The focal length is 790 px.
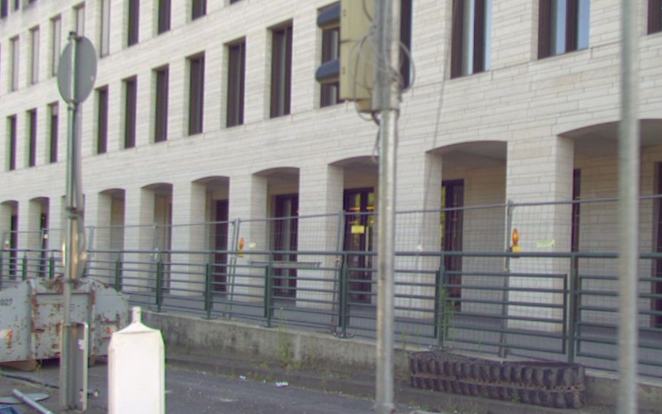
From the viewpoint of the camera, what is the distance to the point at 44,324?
13.7 m

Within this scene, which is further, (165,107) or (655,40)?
(165,107)

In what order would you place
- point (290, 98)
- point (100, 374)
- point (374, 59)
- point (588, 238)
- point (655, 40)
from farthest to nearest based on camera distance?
point (290, 98)
point (588, 238)
point (100, 374)
point (374, 59)
point (655, 40)

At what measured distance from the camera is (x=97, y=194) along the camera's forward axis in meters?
31.5

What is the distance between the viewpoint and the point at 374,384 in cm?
1005

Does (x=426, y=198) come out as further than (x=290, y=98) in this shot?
No

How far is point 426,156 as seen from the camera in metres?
17.5

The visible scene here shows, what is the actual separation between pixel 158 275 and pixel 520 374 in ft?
32.2

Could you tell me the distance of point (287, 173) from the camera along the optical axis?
2316cm

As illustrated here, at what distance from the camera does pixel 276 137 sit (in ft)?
73.0

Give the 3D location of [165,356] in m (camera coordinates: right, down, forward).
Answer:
(-3.06, 2.72, 14.82)

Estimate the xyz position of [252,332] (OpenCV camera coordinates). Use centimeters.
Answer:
(-126, 200, 1294)

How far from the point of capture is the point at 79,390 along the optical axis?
1084 centimetres

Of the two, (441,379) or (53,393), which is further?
(53,393)

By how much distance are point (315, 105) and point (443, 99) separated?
16.0 ft

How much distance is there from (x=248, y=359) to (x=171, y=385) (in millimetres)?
1784

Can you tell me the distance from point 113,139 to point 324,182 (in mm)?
13269

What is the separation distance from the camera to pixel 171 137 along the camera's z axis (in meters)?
27.2

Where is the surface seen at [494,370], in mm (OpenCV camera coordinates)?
(1748, 1679, 8164)

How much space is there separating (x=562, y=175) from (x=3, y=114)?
106ft

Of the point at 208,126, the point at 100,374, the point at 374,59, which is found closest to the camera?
the point at 374,59

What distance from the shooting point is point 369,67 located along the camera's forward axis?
373 cm

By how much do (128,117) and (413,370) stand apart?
23112 millimetres
